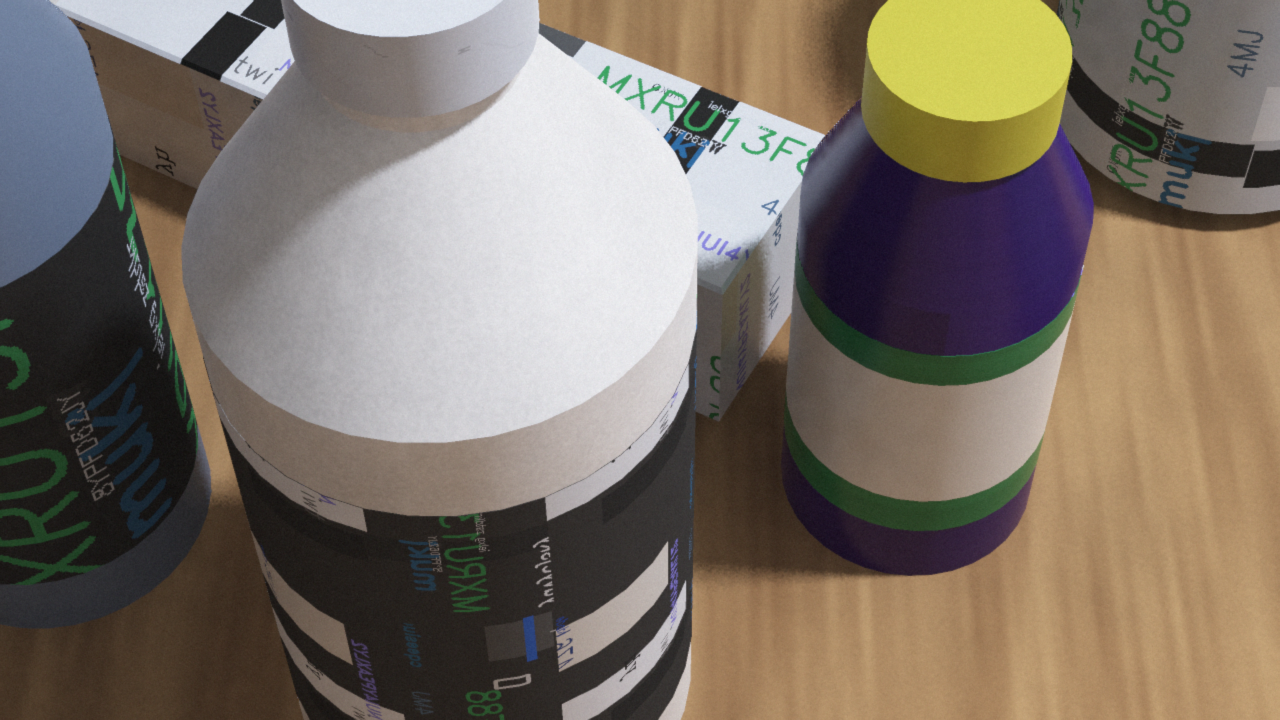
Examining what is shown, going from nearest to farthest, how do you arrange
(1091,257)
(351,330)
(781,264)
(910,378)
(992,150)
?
(351,330) → (992,150) → (910,378) → (781,264) → (1091,257)

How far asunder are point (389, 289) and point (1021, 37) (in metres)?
0.111

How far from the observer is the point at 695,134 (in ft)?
1.342

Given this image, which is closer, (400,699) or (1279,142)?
(400,699)

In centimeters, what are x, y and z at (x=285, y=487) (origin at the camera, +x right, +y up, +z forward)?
(-4.7, -1.7, 29.4)

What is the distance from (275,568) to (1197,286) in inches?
8.08

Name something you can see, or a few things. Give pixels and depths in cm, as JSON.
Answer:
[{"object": "bottle", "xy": [934, 287], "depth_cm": 33.5}]

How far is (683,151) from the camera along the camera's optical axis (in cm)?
40.6

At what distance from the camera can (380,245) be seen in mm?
265

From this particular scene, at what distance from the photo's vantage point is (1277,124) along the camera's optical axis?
1.377 feet

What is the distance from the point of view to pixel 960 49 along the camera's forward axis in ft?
1.061

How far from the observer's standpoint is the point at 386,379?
271 millimetres

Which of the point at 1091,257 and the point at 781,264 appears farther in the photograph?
the point at 1091,257

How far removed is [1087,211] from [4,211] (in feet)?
0.536

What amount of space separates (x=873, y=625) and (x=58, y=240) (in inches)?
6.19

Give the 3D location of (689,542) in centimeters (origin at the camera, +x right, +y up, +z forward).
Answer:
(0.8, -2.8, 34.2)

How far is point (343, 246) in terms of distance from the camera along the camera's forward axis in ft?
0.875

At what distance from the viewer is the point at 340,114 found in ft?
0.861
